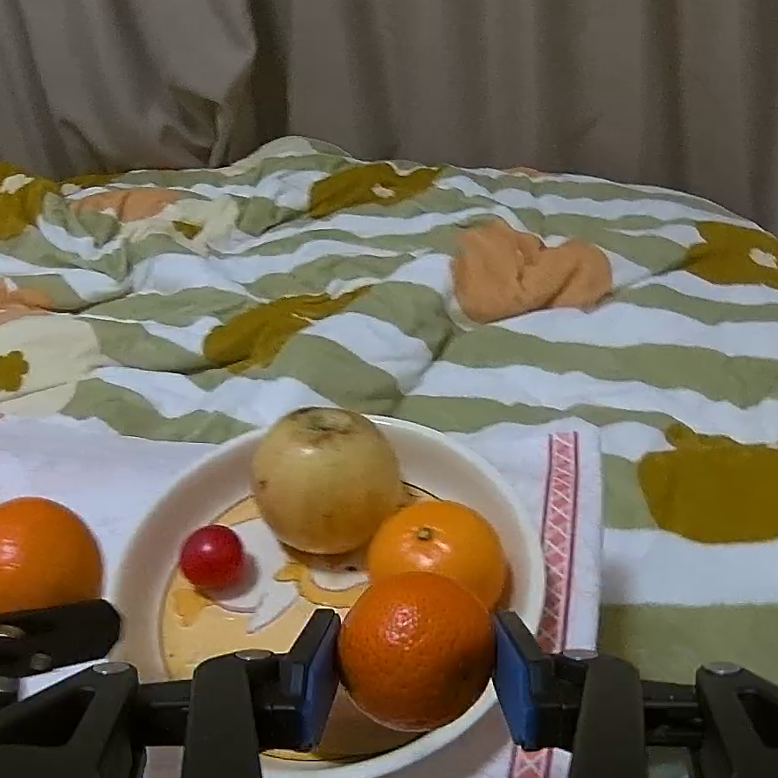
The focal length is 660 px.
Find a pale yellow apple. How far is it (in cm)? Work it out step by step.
Location: (324, 479)
Endpoints: (274, 535), (375, 424)
Size in the image = sqrt((375 - 274)**2 + (535 - 424)**2) = 150 px
True size ~ 7.1 cm
Depth = focal length * true size / size in the image = 660 * 7.1 / 150 = 31.2 cm
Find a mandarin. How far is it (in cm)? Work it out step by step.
Location: (438, 550)
Endpoints: (376, 532), (509, 565)
Size in the image = sqrt((509 - 376)**2 + (565 - 532)**2) = 137 px
True size ~ 5.8 cm
Depth = focal length * true size / size in the image = 660 * 5.8 / 137 = 27.9 cm
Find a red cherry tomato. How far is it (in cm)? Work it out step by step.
Location: (211, 556)
Endpoints: (191, 534), (237, 586)
Size in the image = sqrt((237 - 191)**2 + (586 - 534)**2) = 69 px
True size ~ 3.3 cm
Depth = focal length * true size / size in the image = 660 * 3.3 / 69 = 31.6 cm
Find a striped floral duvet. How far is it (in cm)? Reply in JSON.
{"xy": [358, 309], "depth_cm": 75.7}
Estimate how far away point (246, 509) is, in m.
0.346
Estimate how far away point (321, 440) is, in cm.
29.4
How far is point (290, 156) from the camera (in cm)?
117.9
